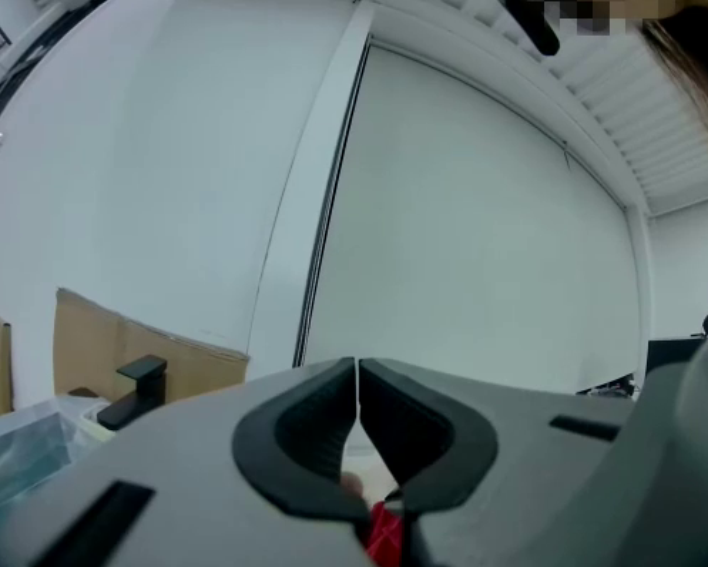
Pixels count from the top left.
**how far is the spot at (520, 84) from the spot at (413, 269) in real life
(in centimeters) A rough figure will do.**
Approx. 165 cm

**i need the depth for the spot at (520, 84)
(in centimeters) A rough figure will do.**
Approx. 89 cm

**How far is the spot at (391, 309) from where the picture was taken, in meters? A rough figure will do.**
Approx. 0.72 m

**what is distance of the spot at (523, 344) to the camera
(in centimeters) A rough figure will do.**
Approx. 87 cm

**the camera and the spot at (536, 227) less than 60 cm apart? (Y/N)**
N

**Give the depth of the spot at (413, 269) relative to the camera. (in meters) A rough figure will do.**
Approx. 0.76 m

